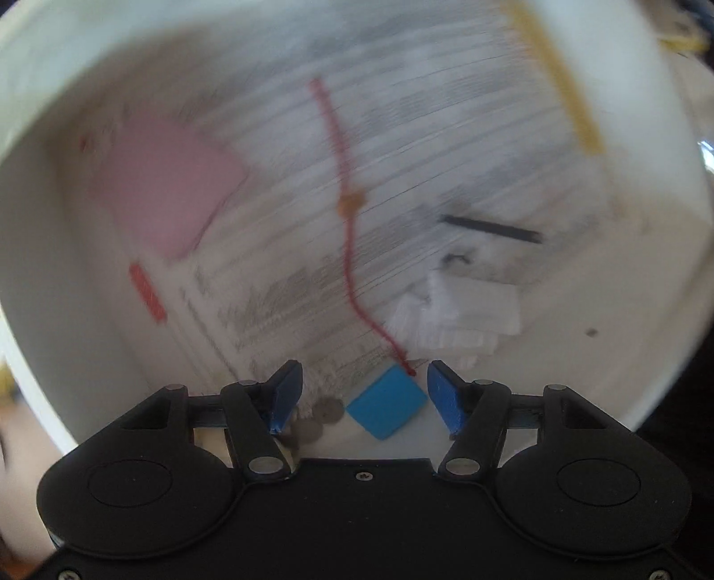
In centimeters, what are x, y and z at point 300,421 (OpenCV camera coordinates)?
(-3.9, 8.0, 18.8)

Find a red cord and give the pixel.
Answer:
(349,249)

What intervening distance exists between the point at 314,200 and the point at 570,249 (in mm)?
179

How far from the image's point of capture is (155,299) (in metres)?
0.16

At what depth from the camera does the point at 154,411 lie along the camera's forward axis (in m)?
0.08

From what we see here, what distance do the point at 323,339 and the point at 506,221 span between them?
0.436 feet

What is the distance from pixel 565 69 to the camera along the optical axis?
185 millimetres

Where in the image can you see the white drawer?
(54, 250)

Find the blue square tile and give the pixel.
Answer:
(386,407)

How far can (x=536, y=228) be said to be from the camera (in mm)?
199

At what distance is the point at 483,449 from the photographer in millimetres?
67

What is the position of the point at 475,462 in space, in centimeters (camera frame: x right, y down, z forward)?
(2.4, 3.8, 6.2)

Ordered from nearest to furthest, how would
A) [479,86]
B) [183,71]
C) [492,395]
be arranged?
[492,395] < [183,71] < [479,86]

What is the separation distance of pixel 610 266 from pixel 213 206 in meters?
0.28

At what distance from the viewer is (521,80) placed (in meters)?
0.18

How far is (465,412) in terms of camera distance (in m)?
0.10

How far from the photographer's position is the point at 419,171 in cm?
17.9

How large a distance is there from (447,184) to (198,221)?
141 millimetres

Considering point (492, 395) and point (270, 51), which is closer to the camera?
point (492, 395)
